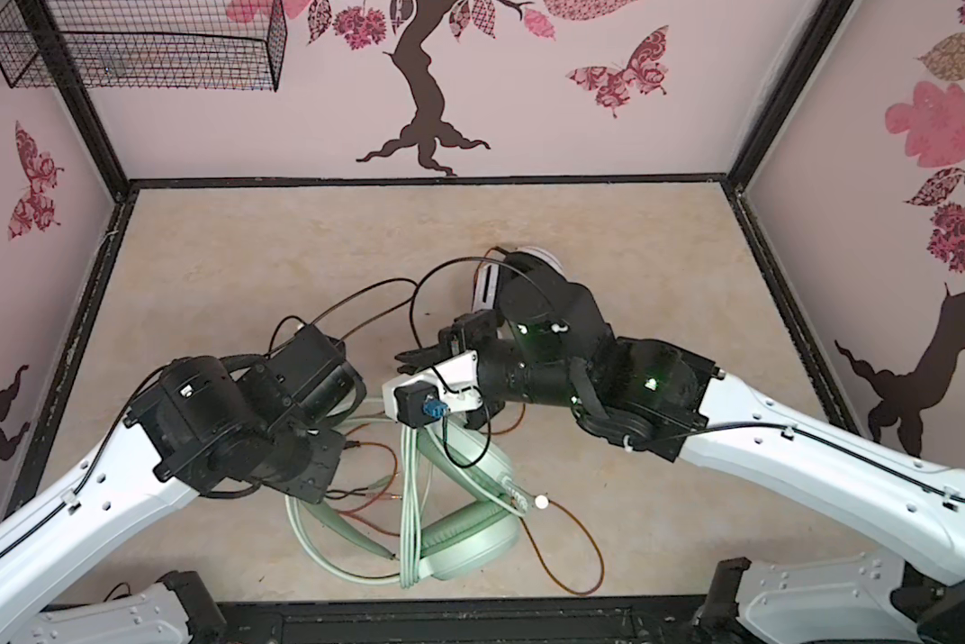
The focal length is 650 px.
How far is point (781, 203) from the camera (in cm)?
119.2
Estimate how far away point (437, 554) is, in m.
0.597
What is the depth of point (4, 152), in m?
0.868
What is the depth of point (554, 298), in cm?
50.8
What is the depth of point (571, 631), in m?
0.777
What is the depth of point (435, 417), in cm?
53.3
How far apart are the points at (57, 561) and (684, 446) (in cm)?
43.6
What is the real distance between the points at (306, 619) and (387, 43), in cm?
83.0
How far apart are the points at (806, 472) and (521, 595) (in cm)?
47.0
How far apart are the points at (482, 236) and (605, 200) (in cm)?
25.3
